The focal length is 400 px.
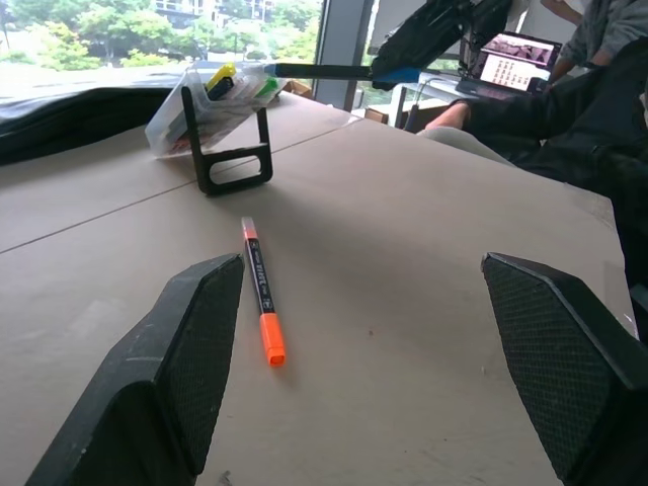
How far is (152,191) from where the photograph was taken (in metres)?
0.354

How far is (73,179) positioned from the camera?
34.9 cm

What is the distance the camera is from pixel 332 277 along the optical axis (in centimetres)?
28.8

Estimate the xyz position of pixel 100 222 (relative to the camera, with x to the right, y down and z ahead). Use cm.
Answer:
(-17.0, -1.7, 30.2)

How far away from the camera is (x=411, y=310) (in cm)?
27.0

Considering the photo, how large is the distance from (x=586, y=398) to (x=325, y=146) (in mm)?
495

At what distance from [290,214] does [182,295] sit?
291 mm

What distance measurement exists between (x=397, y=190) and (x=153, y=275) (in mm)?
279

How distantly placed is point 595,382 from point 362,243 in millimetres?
275

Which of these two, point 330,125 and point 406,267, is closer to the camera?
point 406,267

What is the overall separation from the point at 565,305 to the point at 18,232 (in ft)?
1.070

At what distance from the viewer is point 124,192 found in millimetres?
344

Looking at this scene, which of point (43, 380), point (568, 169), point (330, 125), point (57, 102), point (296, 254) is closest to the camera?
point (43, 380)

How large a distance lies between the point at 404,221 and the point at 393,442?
234 mm

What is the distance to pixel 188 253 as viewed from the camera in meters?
0.285

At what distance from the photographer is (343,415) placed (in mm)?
193

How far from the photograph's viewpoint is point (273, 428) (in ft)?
0.596

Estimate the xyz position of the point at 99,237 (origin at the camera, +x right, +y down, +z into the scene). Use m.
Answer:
(-0.161, -0.006, 0.285)

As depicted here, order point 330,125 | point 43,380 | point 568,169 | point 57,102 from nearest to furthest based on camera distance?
point 43,380 → point 57,102 → point 330,125 → point 568,169

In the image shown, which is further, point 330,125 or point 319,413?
point 330,125

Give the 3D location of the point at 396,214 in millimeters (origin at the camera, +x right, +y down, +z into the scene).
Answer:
(69, -30, 395)

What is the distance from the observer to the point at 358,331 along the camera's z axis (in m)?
0.245

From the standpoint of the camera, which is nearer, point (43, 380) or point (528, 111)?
point (43, 380)
